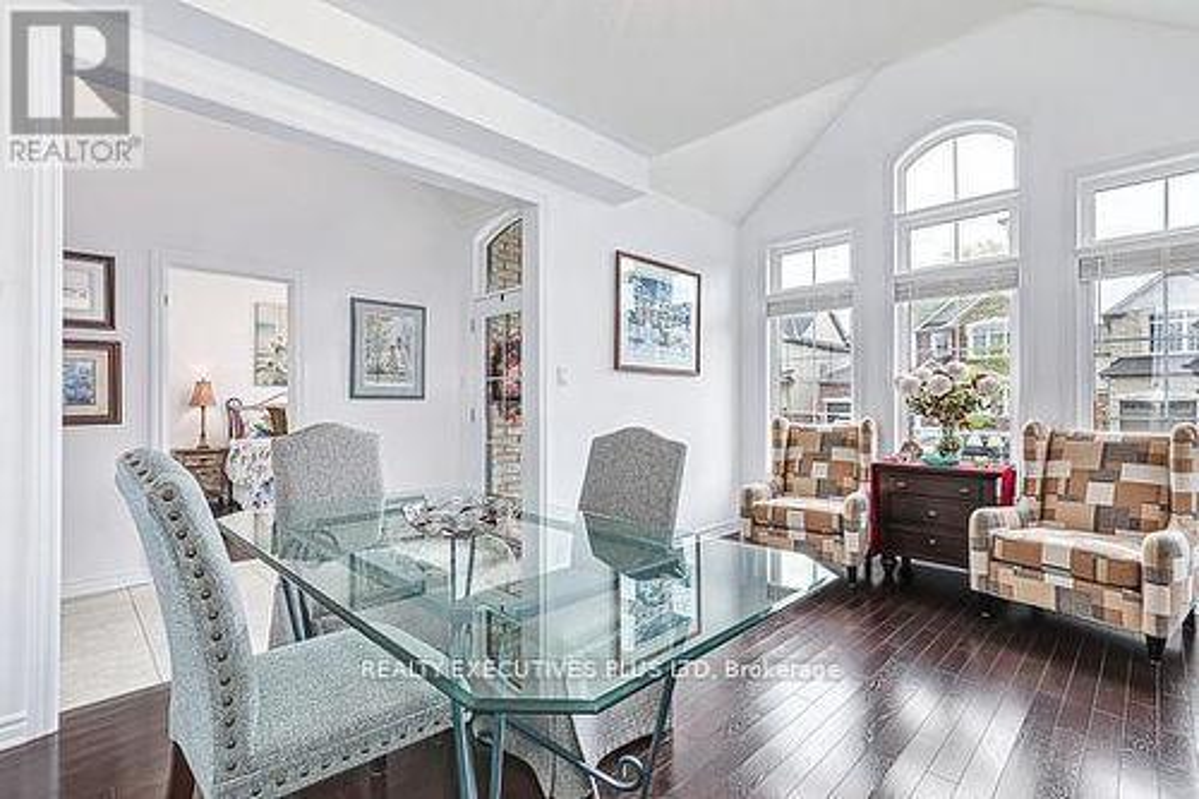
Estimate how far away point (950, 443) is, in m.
3.961
